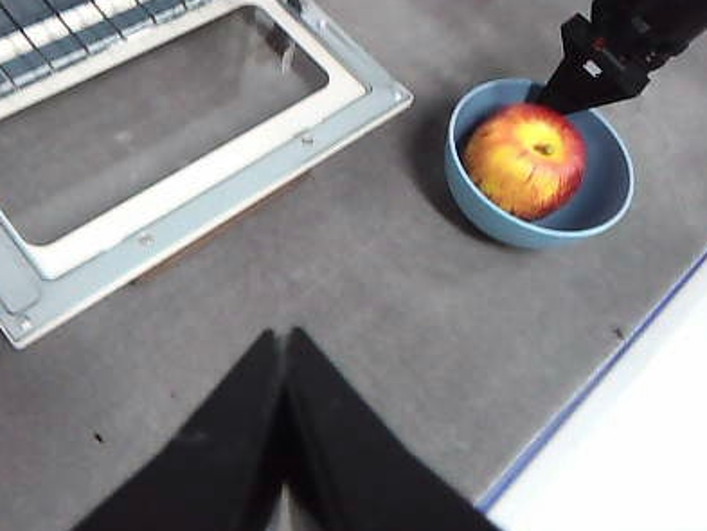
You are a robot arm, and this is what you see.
Can I get the width of the apple? Best guess: 69 millimeters.
camera to the blue bowl distance pls It's about 527 millimeters away.
